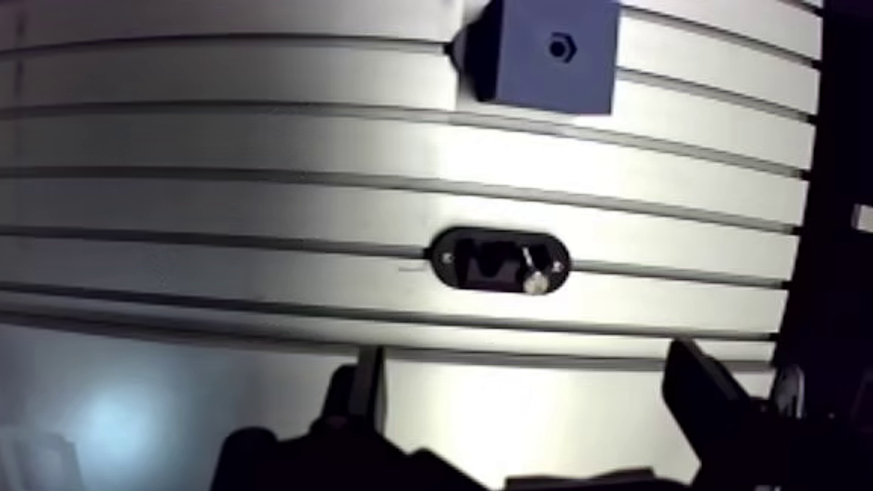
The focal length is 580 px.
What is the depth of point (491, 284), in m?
0.412
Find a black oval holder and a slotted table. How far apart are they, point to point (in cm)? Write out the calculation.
Black oval holder: pixel (461, 258), depth ≈ 41.4 cm
Slotted table: pixel (211, 150), depth ≈ 39.6 cm
Difference across the image ≈ 19.8 cm
Depth difference = 41.4 − 39.6 = 1.8 cm
Straight-line distance = √(difference across the image² + depth difference²) = √(19.8² + 1.8²) = 19.9 cm
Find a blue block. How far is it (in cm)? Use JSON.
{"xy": [537, 78], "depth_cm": 32.7}
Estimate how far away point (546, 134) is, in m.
0.406
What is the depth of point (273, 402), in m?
0.438
